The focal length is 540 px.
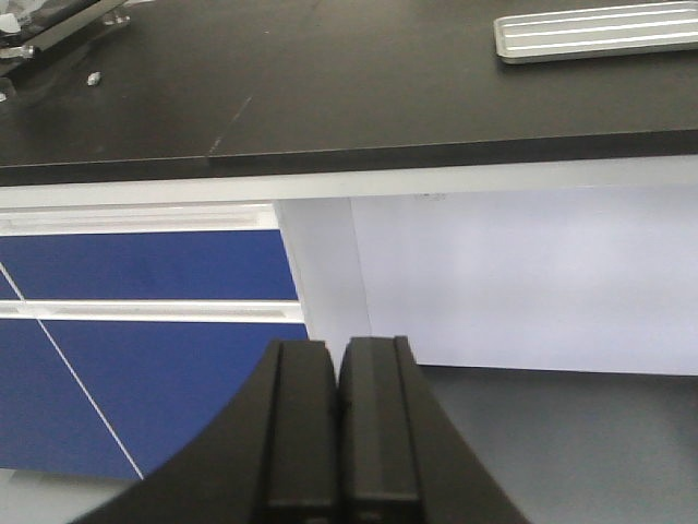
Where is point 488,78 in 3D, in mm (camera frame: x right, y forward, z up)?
(158, 562, 166)

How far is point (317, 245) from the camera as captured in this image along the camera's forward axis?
71.7 centimetres

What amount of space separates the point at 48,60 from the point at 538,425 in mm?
1066

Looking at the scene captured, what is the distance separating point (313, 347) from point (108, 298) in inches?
26.20

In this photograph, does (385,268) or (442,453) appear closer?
(442,453)

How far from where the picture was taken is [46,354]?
801mm

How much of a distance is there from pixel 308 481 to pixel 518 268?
95.4 cm

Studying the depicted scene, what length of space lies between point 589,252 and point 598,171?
503 mm

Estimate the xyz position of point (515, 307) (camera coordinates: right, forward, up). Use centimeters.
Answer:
(34.0, 102.7, -13.2)

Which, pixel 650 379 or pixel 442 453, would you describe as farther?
pixel 650 379

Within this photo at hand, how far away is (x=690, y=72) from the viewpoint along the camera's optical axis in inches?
19.60

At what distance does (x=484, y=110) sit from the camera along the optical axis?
0.506m

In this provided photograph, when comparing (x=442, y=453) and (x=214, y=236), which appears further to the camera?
(x=214, y=236)

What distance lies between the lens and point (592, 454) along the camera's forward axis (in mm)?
965

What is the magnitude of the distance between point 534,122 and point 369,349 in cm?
41.9

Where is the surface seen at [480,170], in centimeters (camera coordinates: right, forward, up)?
(13.0, 48.6, 6.1)

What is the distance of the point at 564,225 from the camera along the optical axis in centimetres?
90.1

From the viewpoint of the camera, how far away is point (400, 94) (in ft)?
1.859

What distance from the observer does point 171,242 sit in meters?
0.627

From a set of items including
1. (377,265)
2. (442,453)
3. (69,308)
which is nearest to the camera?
(442,453)

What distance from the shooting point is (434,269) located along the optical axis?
100.4cm

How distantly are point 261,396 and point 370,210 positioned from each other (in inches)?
34.01

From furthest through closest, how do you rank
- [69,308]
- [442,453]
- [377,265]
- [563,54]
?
[377,265] > [69,308] > [563,54] > [442,453]
